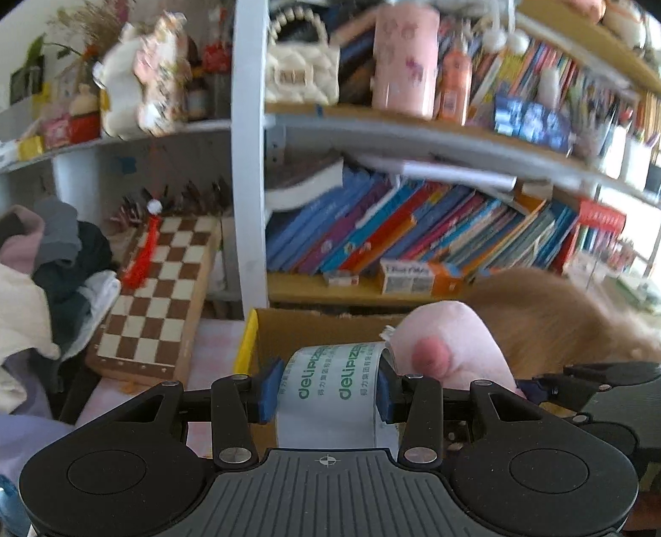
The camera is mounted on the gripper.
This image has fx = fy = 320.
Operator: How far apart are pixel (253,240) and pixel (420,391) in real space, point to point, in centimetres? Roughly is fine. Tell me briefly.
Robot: Pixel (253,240) and pixel (420,391) are 39 centimetres apart.
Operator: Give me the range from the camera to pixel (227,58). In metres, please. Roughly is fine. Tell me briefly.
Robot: Looking through the camera, pixel (227,58) is about 0.41 metres away.
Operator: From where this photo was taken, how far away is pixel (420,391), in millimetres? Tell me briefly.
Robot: The estimated depth of pixel (420,391) from the camera is 88 millimetres.
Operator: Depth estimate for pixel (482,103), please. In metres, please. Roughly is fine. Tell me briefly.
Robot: Looking through the camera, pixel (482,103) is about 0.43 metres away.
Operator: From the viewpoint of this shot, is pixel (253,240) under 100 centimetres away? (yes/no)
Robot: Yes.
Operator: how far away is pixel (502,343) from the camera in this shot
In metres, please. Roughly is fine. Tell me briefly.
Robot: The z-distance from the camera to pixel (502,343) is 0.31 metres.
